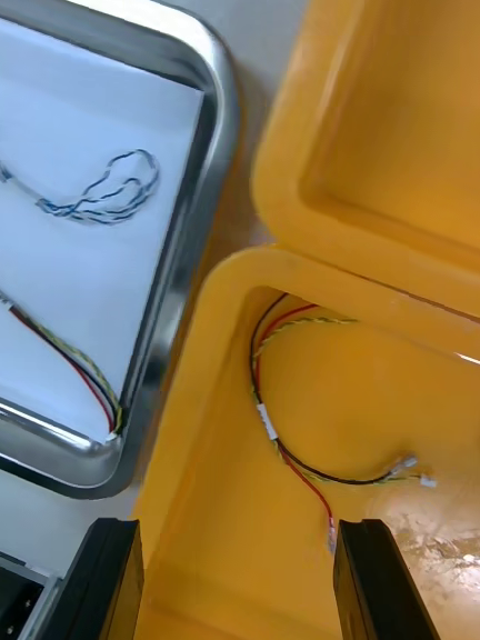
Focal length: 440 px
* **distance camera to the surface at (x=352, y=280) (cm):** 16
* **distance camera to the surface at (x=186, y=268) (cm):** 21
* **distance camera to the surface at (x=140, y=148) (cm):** 22
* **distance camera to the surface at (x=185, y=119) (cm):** 21
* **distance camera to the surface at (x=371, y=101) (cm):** 19
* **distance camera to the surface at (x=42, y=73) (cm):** 21
